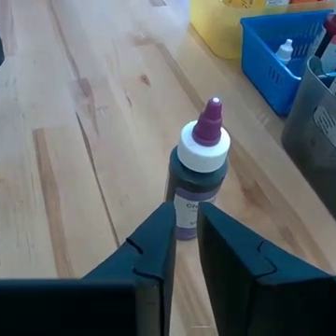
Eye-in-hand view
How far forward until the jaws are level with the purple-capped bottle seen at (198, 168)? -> Still 56 mm.
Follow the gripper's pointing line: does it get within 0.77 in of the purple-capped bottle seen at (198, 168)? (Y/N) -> Y.
